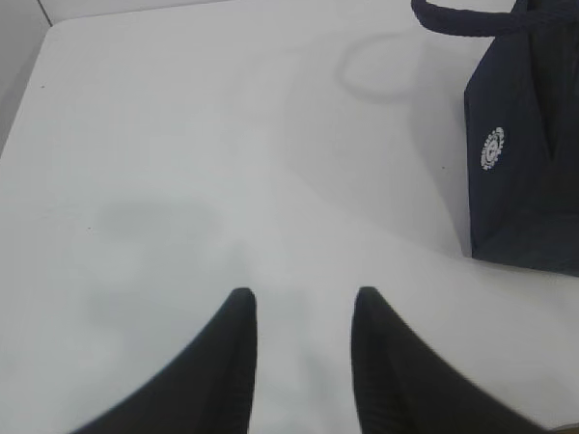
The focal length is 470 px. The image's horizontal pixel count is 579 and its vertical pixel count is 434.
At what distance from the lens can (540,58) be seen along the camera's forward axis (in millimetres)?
308

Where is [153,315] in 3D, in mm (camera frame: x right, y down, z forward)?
(-108, 79, 386)

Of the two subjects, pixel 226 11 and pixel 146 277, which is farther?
pixel 226 11

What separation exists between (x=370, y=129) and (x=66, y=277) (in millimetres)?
318

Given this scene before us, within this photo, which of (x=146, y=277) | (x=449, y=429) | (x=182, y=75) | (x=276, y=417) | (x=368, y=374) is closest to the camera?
(x=449, y=429)

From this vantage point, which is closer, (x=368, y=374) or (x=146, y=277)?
(x=368, y=374)

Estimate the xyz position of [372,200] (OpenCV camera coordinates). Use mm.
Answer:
(76, -16, 437)

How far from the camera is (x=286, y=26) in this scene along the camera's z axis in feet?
1.977

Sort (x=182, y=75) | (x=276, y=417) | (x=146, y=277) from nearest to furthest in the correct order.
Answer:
1. (x=276, y=417)
2. (x=146, y=277)
3. (x=182, y=75)

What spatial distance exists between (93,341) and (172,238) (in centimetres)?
10.4

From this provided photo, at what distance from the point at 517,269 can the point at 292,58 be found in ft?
1.130

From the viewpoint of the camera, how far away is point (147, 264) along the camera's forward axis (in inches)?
16.29

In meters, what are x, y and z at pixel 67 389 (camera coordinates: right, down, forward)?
(-0.162, 0.126, 0.358)

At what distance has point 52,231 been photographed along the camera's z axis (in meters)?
0.440

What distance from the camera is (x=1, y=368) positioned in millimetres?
369

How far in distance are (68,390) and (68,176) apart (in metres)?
0.213

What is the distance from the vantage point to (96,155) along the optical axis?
1.612ft

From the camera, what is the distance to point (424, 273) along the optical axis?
0.392 meters

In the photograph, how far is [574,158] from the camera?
262 mm

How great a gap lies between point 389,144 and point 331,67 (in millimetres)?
138

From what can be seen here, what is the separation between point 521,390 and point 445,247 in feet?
0.392

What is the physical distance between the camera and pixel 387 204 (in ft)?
1.420
